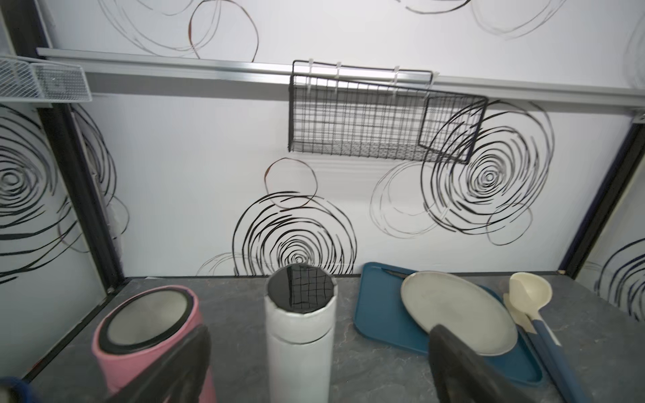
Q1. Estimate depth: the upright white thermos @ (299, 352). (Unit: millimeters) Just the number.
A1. 160

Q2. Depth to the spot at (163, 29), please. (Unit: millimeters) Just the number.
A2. 399

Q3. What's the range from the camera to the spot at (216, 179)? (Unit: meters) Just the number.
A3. 0.507

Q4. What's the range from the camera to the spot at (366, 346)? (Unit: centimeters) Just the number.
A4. 39.8

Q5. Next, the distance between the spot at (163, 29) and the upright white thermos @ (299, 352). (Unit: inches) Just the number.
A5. 20.7

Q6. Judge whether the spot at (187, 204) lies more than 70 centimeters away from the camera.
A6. No

